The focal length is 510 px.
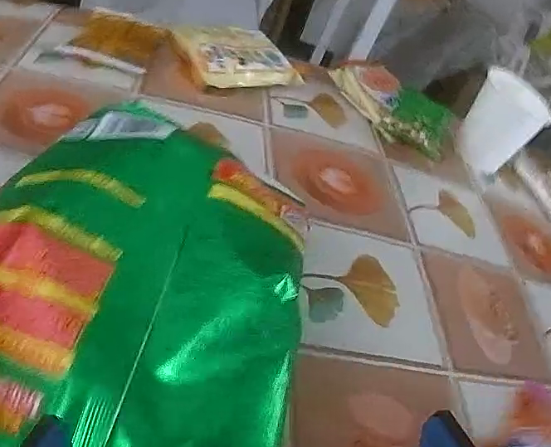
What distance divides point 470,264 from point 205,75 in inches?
9.37

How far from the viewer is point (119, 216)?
0.652 feet

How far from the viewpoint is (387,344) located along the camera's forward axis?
0.261 meters

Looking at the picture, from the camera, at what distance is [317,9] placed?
4.861 ft

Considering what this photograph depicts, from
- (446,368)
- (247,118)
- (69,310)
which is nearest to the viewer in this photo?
(69,310)

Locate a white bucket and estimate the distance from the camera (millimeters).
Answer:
(504,115), 411 millimeters

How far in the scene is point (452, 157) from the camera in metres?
0.455

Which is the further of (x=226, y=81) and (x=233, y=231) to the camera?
(x=226, y=81)

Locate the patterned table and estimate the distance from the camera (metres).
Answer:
(362, 290), 0.285 metres

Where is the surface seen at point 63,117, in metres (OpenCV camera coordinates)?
(-0.135, -0.072, 0.305)

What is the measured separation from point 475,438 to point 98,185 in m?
0.222

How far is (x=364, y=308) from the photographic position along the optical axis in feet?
0.901

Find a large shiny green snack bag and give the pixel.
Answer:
[111,335]

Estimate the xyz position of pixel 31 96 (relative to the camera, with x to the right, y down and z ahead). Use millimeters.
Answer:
(-163, -90, 312)

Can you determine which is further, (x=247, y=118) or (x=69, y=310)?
(x=247, y=118)

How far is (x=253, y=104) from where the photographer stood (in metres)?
0.391

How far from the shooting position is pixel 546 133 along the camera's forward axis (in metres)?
1.710

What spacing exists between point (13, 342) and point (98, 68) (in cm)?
25.7

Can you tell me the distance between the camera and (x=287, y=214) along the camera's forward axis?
0.236 metres

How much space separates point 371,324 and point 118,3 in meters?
1.173
